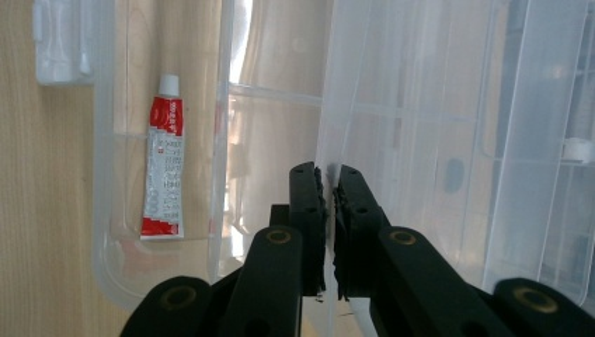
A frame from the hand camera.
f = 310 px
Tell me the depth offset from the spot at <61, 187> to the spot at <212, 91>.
about 0.043 meters
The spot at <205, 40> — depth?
about 0.261 meters
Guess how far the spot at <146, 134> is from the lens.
about 0.238 meters
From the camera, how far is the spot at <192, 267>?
about 0.272 meters
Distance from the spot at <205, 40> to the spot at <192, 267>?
about 0.200 meters
